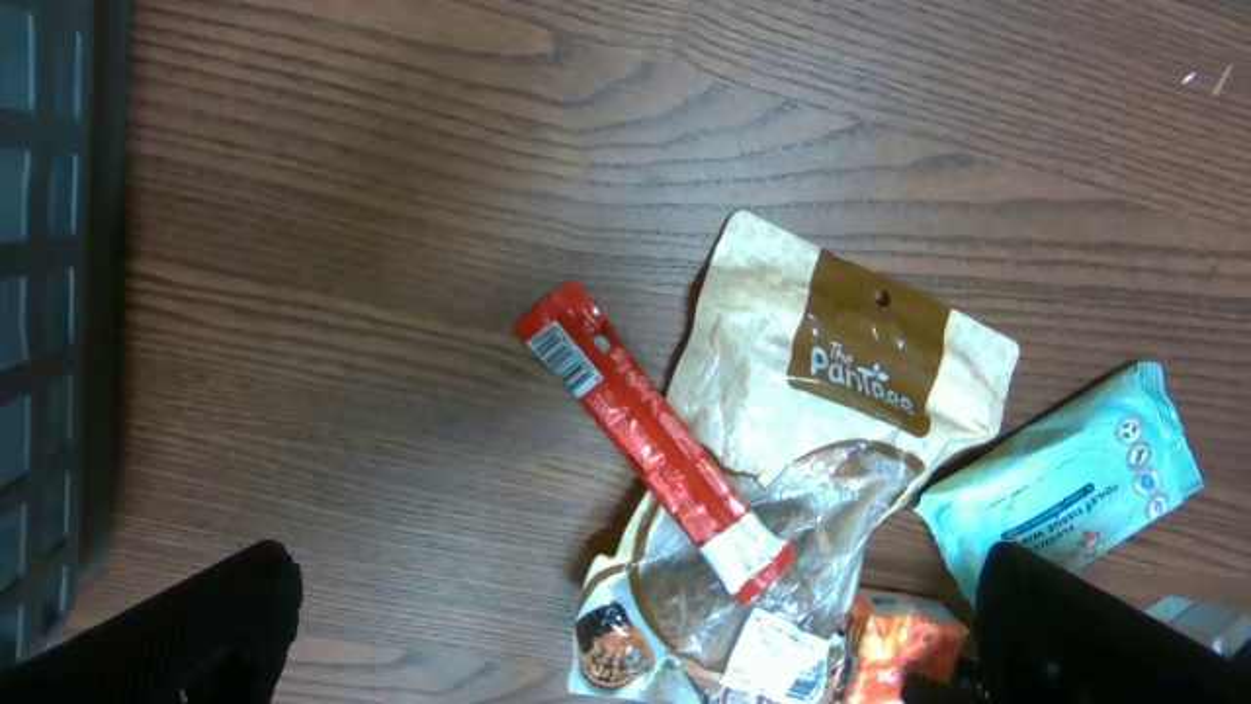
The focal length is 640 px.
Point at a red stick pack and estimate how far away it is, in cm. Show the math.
Pixel: (655, 440)
Endpoints: (541, 301), (771, 585)
Size in pixels = sqrt((771 - 541)**2 + (585 - 301)**2) = 365 px
Actual size ~ 15.7 cm
Depth = focal length * actual size / size in pixels = 640 * 15.7 / 365 = 27.5 cm
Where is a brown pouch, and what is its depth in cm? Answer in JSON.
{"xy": [859, 372], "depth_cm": 26.4}
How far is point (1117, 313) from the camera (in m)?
0.30
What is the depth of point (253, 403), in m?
0.26
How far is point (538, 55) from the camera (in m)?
0.24
